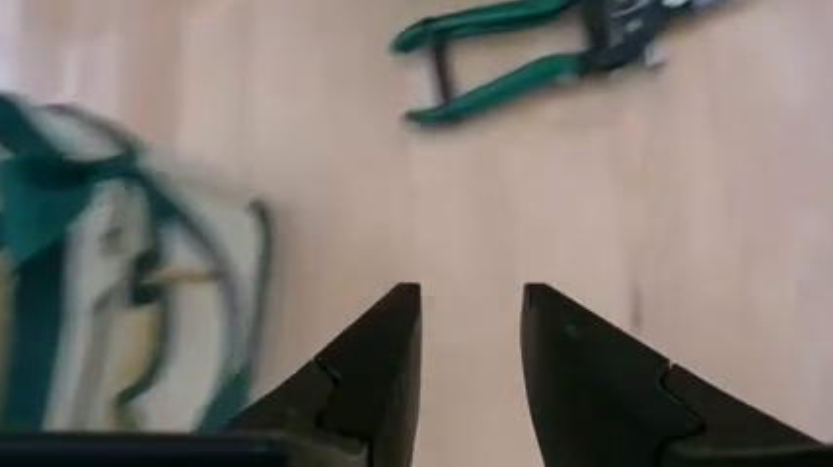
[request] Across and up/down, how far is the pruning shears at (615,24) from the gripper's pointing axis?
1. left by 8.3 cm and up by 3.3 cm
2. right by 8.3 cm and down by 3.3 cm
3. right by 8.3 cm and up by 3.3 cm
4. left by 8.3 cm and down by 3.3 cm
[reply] 3. right by 8.3 cm and up by 3.3 cm
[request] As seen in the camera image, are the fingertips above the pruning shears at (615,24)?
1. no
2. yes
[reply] 1. no
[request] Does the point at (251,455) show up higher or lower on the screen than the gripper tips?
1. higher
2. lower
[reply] 2. lower
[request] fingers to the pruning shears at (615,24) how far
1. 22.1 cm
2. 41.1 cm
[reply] 1. 22.1 cm
